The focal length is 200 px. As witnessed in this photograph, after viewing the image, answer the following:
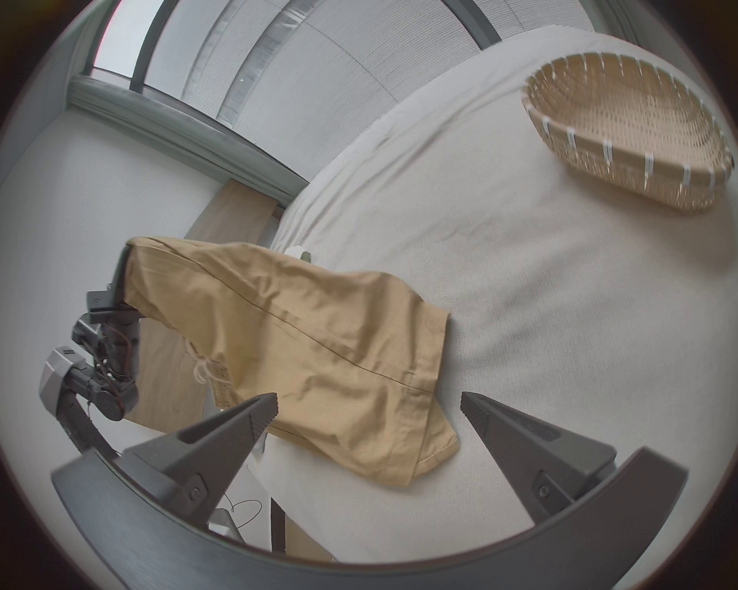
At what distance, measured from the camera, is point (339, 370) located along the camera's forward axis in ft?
0.515

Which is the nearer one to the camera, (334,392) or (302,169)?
(334,392)

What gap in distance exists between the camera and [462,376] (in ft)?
0.533

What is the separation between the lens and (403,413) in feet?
0.494

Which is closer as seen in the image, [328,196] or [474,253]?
[474,253]

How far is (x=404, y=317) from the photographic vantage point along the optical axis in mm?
187

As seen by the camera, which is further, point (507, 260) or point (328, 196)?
point (328, 196)

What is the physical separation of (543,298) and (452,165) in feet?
0.840

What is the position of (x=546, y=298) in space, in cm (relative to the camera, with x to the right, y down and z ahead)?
(14.7, 0.3, 13.0)

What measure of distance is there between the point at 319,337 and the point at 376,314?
0.189 ft

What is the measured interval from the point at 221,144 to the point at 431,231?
139.1cm

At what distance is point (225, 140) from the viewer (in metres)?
0.834

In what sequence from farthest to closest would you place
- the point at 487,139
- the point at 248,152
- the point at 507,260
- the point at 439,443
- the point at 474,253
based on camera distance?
the point at 248,152 → the point at 487,139 → the point at 474,253 → the point at 507,260 → the point at 439,443

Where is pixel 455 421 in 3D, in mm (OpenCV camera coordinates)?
(77, 112, 150)

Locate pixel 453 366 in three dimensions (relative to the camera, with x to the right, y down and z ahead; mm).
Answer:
(80, 67, 173)

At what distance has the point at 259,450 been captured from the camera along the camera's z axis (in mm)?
355

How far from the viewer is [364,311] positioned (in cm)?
18.6

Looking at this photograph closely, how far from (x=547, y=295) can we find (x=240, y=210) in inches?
57.53

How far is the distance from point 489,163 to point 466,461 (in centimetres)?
35.0

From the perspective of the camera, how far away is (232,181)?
3.557 ft

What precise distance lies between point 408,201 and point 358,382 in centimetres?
29.7

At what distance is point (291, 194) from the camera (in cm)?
124.2

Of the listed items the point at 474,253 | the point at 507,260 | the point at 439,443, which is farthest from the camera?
the point at 474,253
